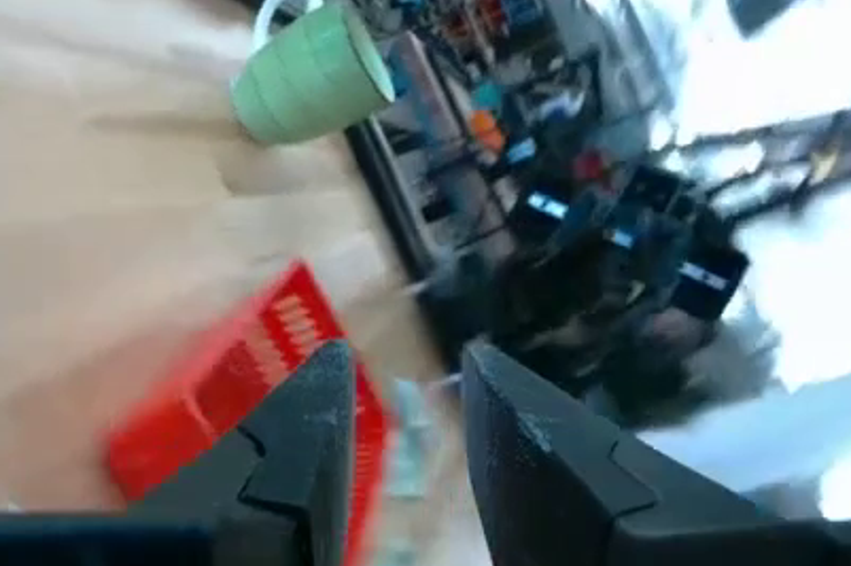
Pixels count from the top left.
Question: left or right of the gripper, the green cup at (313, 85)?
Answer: left

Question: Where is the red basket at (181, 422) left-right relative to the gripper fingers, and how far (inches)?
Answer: 2.8 in left

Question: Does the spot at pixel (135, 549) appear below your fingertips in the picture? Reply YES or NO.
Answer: YES

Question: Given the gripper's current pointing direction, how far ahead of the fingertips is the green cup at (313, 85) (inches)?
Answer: 15.9 in

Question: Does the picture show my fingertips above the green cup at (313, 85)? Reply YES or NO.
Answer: NO

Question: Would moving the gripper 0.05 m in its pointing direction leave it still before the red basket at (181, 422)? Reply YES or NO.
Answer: YES

